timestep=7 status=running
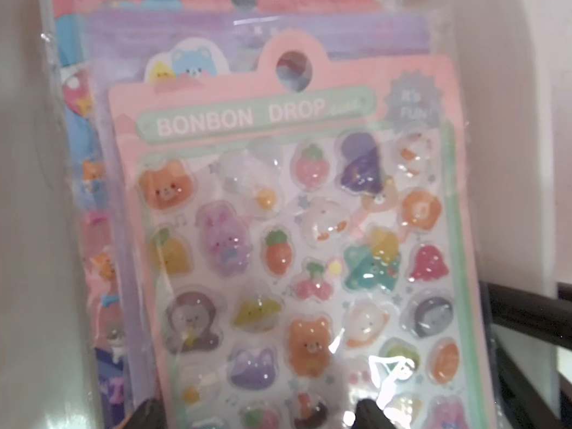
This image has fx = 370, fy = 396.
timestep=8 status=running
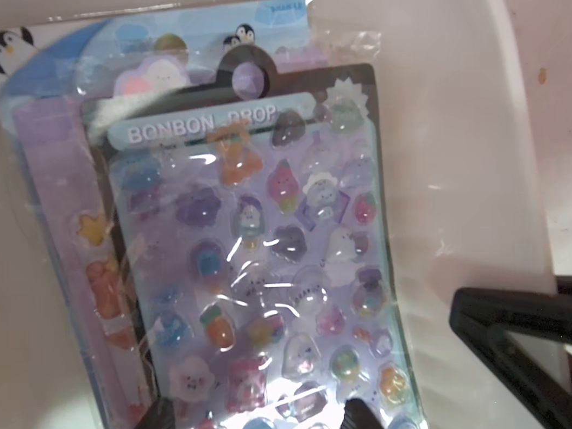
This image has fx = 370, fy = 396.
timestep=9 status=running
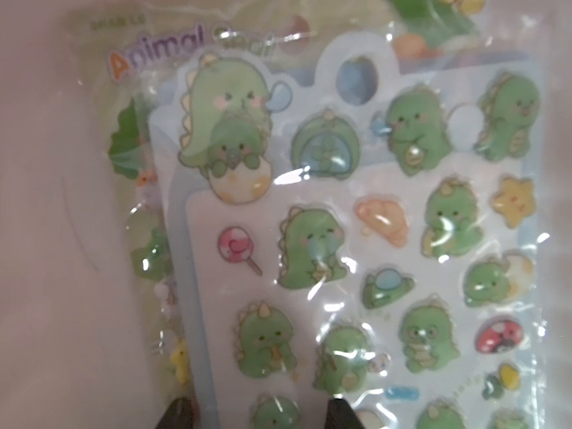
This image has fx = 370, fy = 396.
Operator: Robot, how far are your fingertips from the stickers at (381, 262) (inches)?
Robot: 2 inches
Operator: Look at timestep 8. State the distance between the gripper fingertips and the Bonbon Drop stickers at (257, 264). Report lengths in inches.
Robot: 2 inches
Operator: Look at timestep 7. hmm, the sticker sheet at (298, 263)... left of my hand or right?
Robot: right
